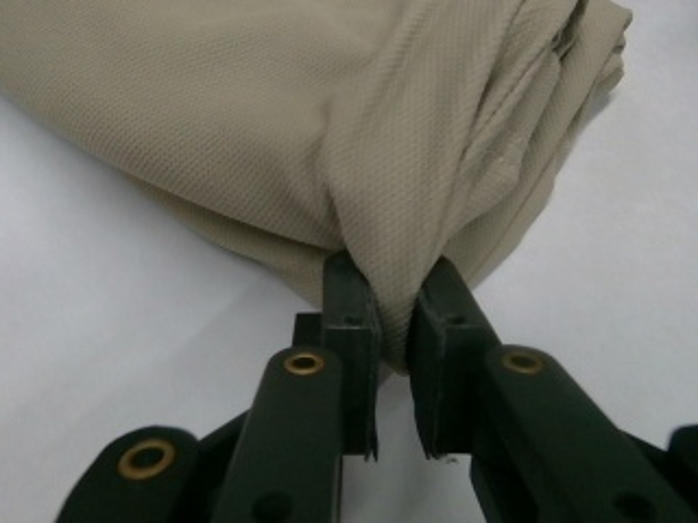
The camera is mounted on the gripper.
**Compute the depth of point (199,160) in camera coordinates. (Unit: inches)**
approximately 3.4 inches

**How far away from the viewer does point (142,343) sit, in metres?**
approximately 0.110 metres

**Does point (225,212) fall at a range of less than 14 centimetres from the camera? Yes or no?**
yes

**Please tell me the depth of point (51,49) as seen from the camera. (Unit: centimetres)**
approximately 10.3 centimetres

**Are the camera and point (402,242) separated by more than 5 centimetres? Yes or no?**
yes

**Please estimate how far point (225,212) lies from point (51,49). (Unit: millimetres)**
approximately 58 millimetres

